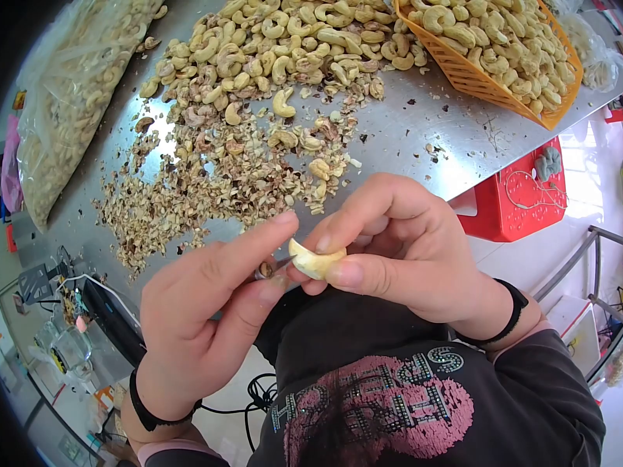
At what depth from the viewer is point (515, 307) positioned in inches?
6.16

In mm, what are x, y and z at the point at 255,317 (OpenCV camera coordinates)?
(-27, 39, 106)

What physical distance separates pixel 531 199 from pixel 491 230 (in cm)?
13.0

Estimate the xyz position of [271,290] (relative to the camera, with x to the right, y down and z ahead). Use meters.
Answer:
(-0.019, 0.026, 0.106)

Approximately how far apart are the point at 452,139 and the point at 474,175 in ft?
0.137

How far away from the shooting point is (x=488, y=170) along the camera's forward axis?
18.4 cm

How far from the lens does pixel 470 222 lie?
1.620 ft

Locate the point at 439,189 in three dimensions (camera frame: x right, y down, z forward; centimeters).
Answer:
(11.6, -4.2, 19.4)

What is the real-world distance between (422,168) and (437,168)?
1.6cm

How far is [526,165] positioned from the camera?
34.8 cm

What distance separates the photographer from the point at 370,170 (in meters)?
0.197

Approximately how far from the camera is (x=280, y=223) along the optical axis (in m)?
0.100

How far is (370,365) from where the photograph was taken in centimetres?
20.5

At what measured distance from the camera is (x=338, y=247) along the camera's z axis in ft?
0.334

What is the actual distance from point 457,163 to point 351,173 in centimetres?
10.2

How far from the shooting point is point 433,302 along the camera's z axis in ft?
0.333
